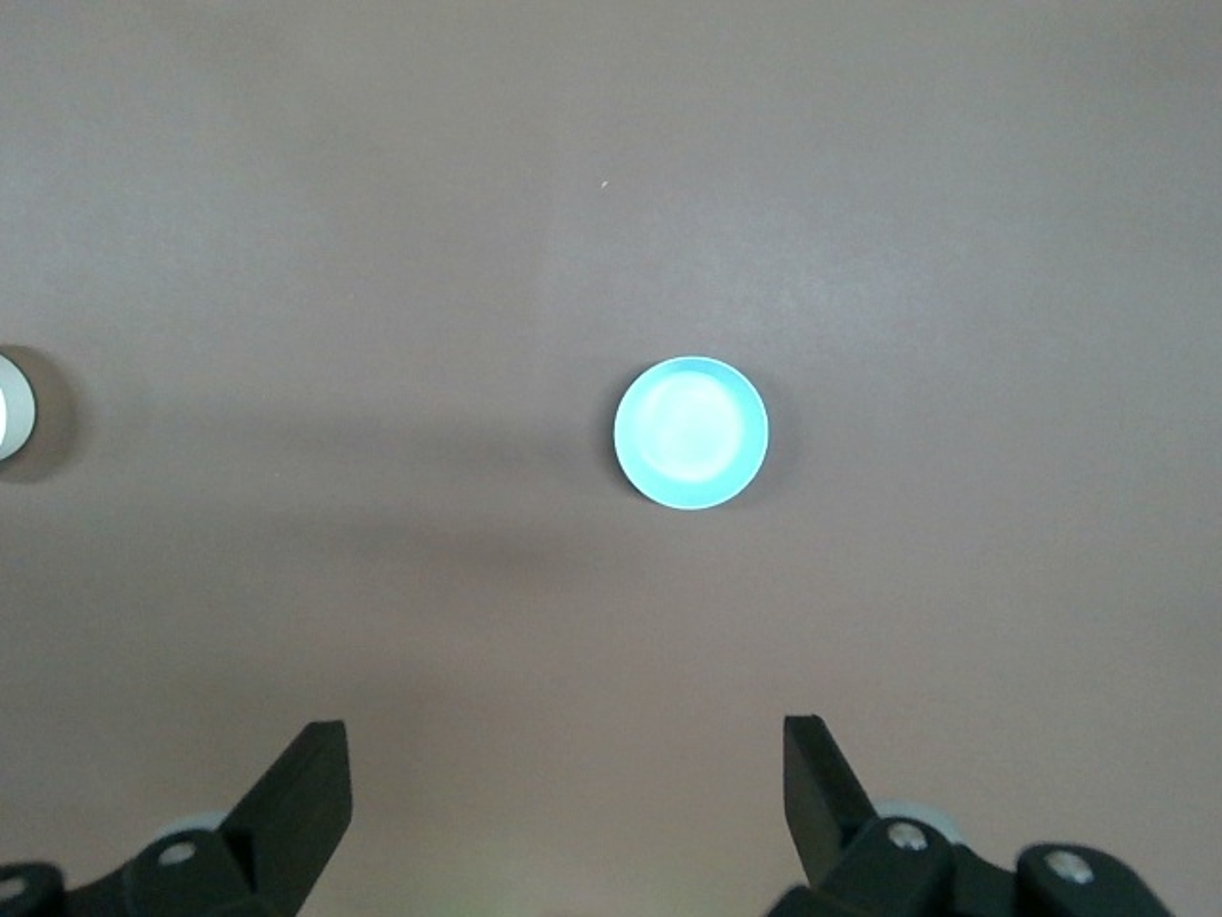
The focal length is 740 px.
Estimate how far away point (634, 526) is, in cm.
63.1
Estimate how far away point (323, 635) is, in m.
0.66
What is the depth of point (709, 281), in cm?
59.8
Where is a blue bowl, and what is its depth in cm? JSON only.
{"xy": [694, 434], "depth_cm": 61.3}
